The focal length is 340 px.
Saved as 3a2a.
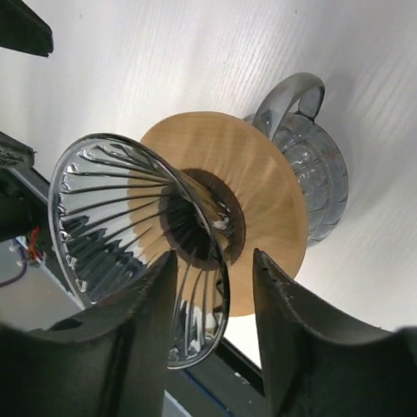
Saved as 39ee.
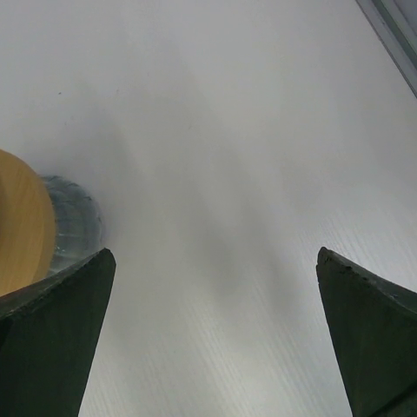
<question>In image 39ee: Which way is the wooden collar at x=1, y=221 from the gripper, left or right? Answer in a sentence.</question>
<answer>The wooden collar at x=1, y=221 is positioned to the gripper's left.</answer>
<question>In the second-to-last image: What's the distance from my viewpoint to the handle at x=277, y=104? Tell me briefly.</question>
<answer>The scene depth at the handle at x=277, y=104 is 17.8 centimeters.</answer>
